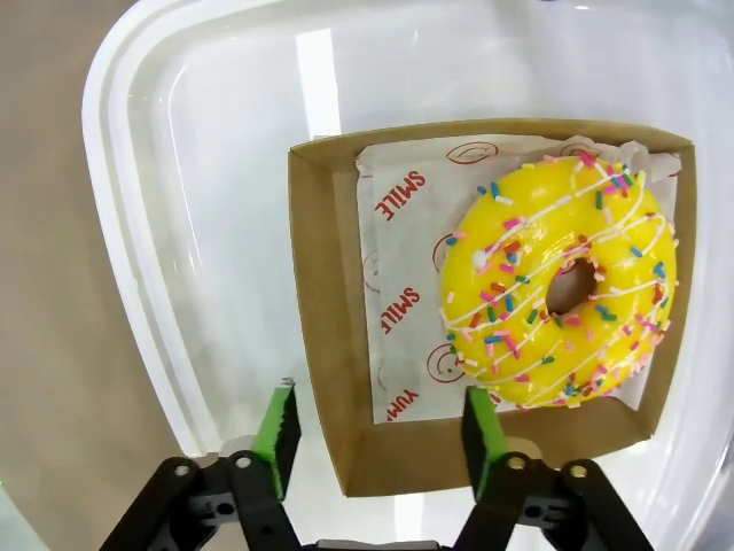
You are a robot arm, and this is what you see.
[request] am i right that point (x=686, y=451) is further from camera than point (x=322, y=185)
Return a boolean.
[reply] True
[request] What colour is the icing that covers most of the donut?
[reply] The icing is yellow.
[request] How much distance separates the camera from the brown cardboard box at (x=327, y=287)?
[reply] 5.5 inches.
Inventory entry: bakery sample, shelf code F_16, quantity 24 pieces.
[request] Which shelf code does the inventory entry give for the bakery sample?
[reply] F_16
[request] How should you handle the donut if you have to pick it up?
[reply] Gently, without squashing the icing.
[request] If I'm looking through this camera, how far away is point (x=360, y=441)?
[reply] 6.6 inches.
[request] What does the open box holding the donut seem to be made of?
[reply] It seems to be made of cardboard.
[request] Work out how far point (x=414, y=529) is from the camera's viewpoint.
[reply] 7.9 inches.
